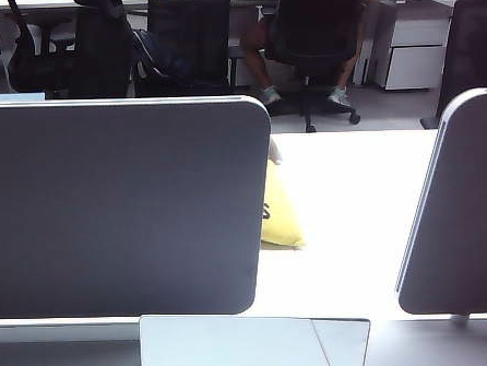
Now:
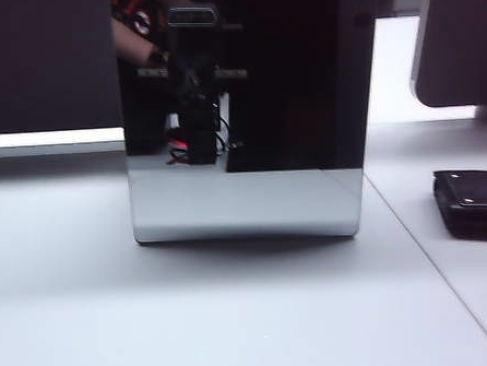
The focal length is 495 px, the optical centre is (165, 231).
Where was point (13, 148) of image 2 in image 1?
[34, 327]
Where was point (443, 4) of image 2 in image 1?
[426, 244]
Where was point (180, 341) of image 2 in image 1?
out of view
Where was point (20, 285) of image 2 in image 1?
out of view
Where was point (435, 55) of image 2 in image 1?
[416, 279]
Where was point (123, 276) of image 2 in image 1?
out of view
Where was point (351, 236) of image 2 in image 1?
out of view
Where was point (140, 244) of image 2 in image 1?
out of view
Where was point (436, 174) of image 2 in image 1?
out of view
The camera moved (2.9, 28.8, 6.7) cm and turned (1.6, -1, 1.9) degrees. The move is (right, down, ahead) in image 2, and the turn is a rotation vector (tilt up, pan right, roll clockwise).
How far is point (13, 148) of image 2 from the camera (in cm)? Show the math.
In image 1: (34, 327)
Lens distortion: small
With the camera's turn undone = (34, 327) rotated by (-1.6, 1, -1.9) degrees = (46, 345)
Disparity in y = 345 - 148 = 197 px
Pixels from centre = 345 - 231 = 114 px
Depth = (focal length * move down - pixels from centre * move ahead) / disparity = (495 * 28.8 - 114 * 6.7) / 197 = (14256 - 763.8) / 197 = 13492.2 / 197 = 68.5 cm
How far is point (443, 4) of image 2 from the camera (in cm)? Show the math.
In image 1: (426, 244)
Lens distortion: small
With the camera's turn undone = (426, 244) rotated by (-1.6, 1, -1.9) degrees = (438, 249)
Disparity in y = 249 - 4 = 245 px
Pixels from centre = 249 - 231 = 18 px
Depth = (focal length * move down - pixels from centre * move ahead) / disparity = (495 * 28.8 - 18 * 6.7) / 245 = (14256 - 120.6) / 245 = 14135.4 / 245 = 57.7 cm
